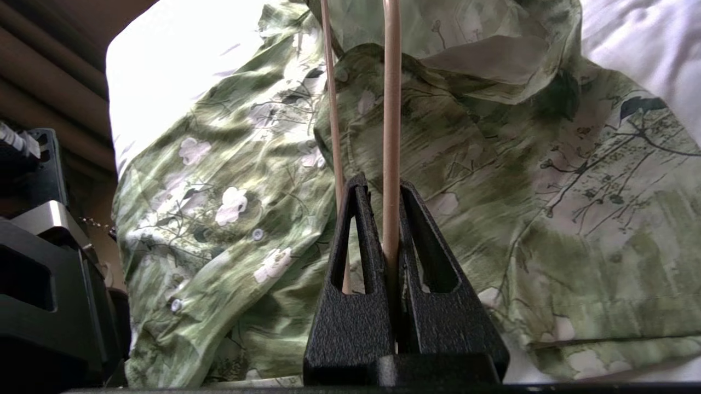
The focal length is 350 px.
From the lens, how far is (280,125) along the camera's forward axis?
419 millimetres

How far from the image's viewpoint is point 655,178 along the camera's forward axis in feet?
0.825

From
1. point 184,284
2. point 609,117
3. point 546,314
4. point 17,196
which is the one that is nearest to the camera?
point 546,314

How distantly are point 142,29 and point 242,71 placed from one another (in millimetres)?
358

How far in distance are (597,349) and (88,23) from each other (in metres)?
1.606

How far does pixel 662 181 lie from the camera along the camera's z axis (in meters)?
0.248

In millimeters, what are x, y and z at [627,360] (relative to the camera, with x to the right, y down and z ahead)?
(175, 103, 219)

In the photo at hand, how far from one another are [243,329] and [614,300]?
0.294m

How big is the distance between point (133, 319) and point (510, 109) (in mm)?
478

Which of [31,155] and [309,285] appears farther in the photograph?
[31,155]

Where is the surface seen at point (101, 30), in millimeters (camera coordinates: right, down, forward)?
(-884, -594, 1223)

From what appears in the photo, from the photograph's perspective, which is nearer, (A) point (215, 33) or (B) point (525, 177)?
(B) point (525, 177)

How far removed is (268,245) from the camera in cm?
36.2

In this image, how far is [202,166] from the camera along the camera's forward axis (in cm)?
45.0

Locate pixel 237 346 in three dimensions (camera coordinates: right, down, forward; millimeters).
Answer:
(-105, 136, 319)

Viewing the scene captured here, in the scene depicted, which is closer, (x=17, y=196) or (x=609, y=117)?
(x=609, y=117)

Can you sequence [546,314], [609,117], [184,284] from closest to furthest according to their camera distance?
[546,314] < [609,117] < [184,284]

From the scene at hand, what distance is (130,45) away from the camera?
668 millimetres

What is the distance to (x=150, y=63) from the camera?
60.8cm

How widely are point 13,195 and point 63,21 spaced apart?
0.961 metres

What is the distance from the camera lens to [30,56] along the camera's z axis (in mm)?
1186

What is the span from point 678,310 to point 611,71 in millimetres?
199

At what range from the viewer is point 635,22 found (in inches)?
12.58
